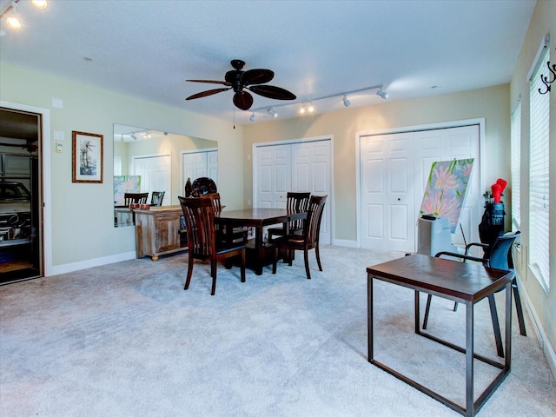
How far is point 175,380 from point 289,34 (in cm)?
293

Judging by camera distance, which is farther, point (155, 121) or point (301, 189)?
point (301, 189)

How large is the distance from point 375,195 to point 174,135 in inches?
148

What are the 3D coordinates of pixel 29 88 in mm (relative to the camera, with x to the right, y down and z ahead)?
(-3021, -1461, 3629)

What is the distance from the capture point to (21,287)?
3.36 m

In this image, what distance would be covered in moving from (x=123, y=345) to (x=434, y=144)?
4.90 metres

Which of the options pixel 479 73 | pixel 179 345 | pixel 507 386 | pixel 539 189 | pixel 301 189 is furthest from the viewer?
pixel 301 189

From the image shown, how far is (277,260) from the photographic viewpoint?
13.6 ft

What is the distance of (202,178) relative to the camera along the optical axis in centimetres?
592

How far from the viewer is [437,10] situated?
249 centimetres

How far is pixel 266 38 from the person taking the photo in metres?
2.91

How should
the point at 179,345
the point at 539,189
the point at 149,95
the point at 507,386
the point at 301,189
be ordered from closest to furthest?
the point at 507,386
the point at 179,345
the point at 539,189
the point at 149,95
the point at 301,189

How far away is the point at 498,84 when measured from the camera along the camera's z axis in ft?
14.0

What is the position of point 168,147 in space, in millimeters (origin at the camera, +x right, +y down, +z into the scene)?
(-1922, -1080, 5270)

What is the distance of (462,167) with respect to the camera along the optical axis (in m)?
3.92

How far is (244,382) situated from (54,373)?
1.12 m

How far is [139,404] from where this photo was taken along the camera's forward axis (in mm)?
1479

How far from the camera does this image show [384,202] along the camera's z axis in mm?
5242

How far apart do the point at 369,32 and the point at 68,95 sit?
3839mm

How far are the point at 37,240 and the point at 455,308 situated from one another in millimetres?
5320

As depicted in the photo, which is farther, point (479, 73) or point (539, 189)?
point (479, 73)

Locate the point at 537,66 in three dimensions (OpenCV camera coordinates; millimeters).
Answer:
(2050, -1123, 2363)

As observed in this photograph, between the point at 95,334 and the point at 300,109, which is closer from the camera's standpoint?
the point at 95,334
